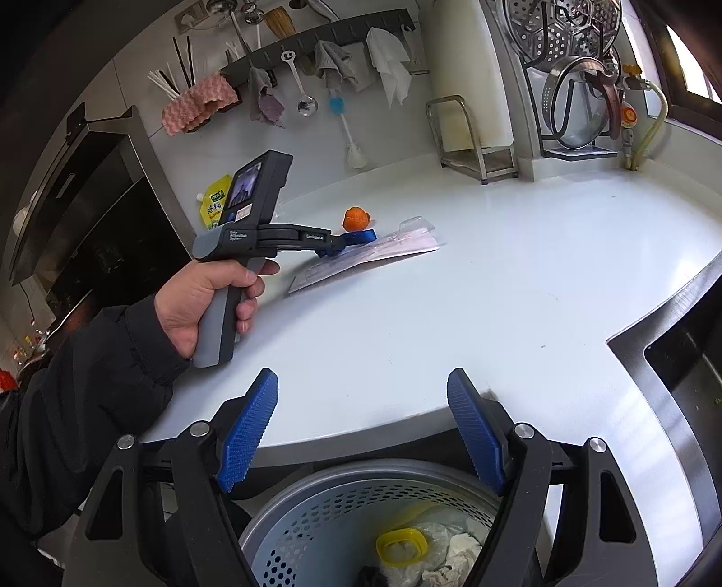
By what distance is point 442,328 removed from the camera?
0.20 m

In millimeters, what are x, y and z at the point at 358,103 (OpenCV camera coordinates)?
(-9, -460, 500)

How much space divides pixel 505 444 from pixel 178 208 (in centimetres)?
79.4

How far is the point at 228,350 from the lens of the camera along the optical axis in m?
0.24

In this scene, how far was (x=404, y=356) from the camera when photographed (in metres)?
0.20

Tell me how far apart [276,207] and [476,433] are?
670 mm

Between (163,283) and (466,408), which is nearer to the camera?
(466,408)

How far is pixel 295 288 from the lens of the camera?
326mm

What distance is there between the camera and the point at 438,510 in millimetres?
240

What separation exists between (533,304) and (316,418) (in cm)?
18.4

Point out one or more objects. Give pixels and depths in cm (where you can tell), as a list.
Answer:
- grey perforated bin (325,510): 22.6 cm
- dark sink (676,343)
- peel (355,218): 39.0 cm

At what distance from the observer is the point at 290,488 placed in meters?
0.20

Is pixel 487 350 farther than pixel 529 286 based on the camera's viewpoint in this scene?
No

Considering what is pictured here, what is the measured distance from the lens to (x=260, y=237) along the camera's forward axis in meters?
0.23

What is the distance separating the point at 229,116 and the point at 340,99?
0.868 feet

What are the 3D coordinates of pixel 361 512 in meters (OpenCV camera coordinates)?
(-0.002, 0.231, 0.252)

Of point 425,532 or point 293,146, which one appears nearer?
point 425,532

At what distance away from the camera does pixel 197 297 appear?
21.6 cm
